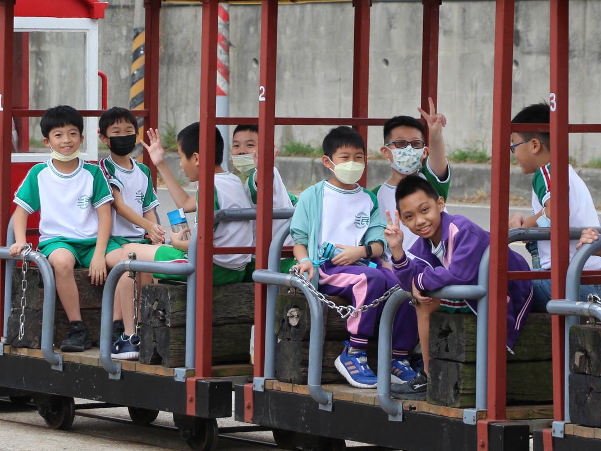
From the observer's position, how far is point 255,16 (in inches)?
1735

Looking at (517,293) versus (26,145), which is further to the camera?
(26,145)

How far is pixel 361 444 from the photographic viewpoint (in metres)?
16.3

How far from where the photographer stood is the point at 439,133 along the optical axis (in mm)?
14327

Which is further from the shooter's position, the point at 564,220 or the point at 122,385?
the point at 122,385

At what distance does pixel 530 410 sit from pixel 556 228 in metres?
0.90

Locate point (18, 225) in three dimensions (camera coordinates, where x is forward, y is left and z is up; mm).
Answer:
(16568, 1452, 0)

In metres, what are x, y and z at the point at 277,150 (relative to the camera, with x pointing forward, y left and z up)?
(44.45, 0.32, 1.04)

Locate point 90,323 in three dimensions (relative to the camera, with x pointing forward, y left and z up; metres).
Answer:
(16.77, 1.09, -0.51)

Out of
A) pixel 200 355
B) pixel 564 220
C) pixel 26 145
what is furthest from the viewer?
pixel 26 145

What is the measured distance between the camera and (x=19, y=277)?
16.8 meters

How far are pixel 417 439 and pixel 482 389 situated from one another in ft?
1.67

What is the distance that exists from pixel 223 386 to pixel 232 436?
160 cm

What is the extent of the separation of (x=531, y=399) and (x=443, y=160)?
5.64ft

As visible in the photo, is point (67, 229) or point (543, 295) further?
point (67, 229)

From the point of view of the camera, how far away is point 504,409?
12.8 meters

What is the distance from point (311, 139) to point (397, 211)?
95.5 ft

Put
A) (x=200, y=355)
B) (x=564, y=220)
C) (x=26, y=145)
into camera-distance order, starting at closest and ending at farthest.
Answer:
(x=564, y=220)
(x=200, y=355)
(x=26, y=145)

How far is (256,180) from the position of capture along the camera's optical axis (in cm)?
1509

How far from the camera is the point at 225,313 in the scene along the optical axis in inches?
605

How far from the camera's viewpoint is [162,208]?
3762cm

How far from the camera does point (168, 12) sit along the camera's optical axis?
47.3 metres

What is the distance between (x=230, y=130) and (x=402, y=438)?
32684 mm
